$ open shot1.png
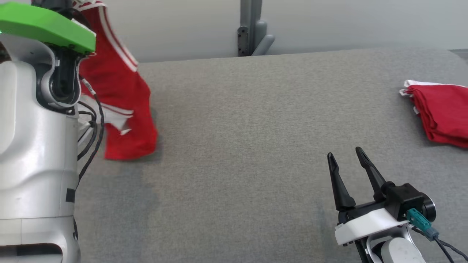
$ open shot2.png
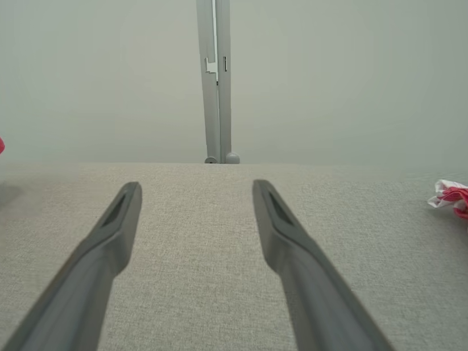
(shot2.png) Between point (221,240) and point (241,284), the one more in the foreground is point (241,284).
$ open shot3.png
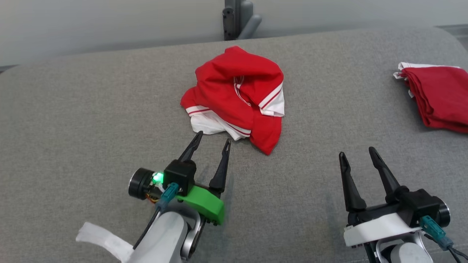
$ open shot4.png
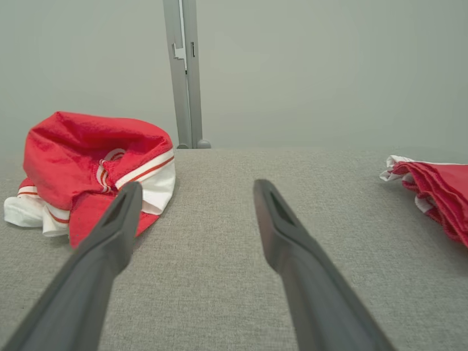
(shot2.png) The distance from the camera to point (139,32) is 653 mm.
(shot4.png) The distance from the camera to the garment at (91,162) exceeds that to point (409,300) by 84 mm.
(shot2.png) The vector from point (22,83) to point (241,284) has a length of 861 mm.
